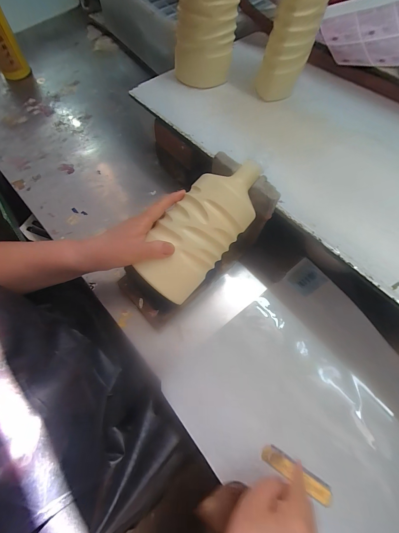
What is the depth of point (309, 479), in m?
0.331
